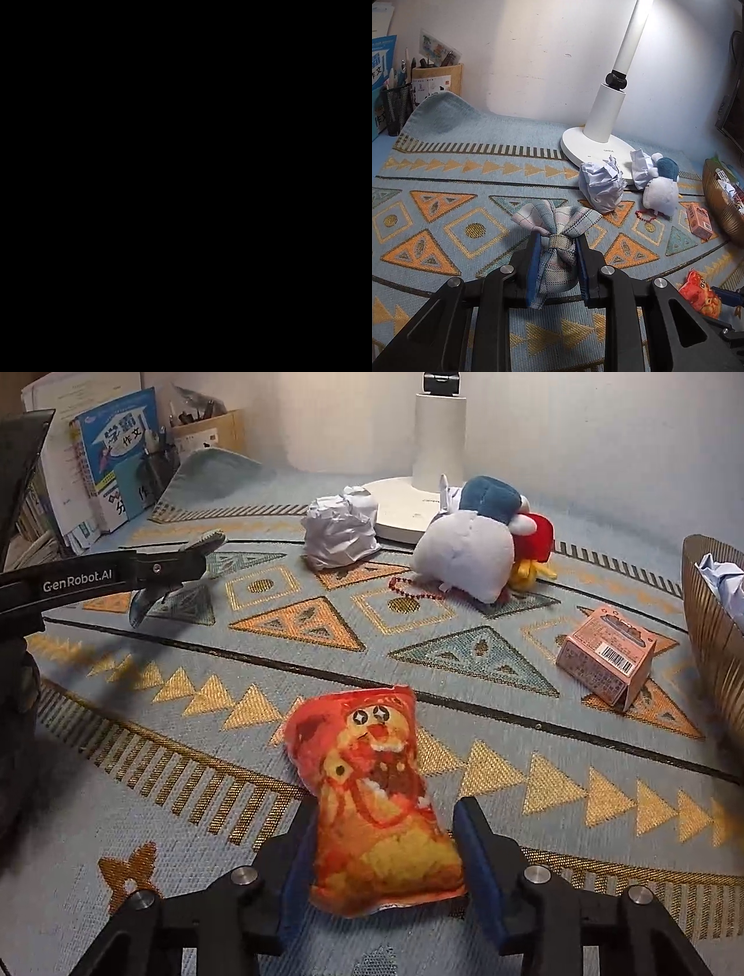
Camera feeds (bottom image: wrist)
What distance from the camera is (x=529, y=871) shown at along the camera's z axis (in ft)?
0.226

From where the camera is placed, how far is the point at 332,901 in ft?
0.289

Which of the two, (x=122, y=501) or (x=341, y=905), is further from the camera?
(x=122, y=501)

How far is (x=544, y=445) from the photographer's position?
0.974ft

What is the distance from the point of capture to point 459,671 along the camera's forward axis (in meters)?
0.171

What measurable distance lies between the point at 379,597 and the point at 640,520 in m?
0.341

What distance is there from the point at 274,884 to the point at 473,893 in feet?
0.175

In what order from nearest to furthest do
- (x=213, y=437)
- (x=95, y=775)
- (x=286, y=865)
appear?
(x=286, y=865), (x=95, y=775), (x=213, y=437)

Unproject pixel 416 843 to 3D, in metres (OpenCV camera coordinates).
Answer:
(0.012, 0.048, 0.093)

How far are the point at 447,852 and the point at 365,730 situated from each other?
0.047m

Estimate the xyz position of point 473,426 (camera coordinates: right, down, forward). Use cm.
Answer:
(10.6, -27.7, 31.4)

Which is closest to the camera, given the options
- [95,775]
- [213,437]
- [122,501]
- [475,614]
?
[95,775]

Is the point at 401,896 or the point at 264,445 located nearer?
the point at 401,896

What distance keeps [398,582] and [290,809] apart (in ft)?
0.516

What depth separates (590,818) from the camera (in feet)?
0.374

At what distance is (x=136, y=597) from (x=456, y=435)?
0.941 ft

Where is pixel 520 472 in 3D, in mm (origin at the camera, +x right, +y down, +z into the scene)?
(161, -232, 330)

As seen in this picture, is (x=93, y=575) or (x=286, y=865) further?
(x=93, y=575)

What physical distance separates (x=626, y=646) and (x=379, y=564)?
0.545ft

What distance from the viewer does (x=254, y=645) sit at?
191mm

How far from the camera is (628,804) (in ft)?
0.379

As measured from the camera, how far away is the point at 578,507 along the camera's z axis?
1.072 ft

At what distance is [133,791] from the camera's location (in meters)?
0.130
